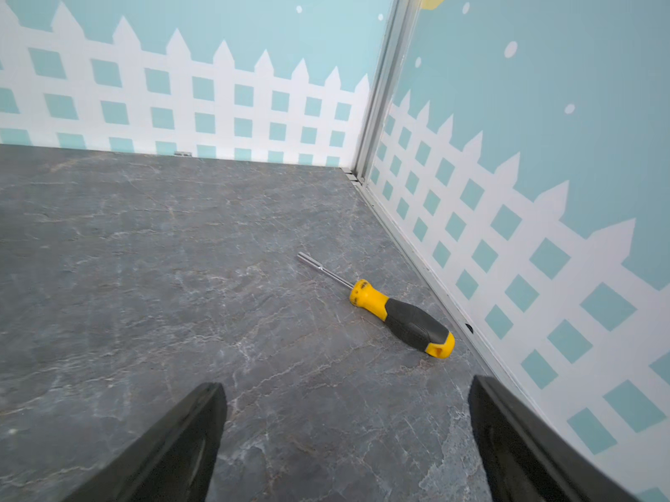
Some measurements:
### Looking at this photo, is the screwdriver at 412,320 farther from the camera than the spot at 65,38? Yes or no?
No.

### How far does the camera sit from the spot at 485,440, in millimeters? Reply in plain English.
From where the picture was taken, the spot at 485,440 is about 86 mm away.

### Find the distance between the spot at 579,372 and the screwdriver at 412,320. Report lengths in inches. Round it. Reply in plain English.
The actual distance between the spot at 579,372 and the screwdriver at 412,320 is close to 7 in.

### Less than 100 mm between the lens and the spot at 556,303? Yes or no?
No.

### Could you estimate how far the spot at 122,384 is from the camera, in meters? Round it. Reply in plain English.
The spot at 122,384 sits 0.21 m from the camera.

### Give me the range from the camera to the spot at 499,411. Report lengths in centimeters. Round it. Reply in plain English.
The estimated depth of the spot at 499,411 from the camera is 8 cm.

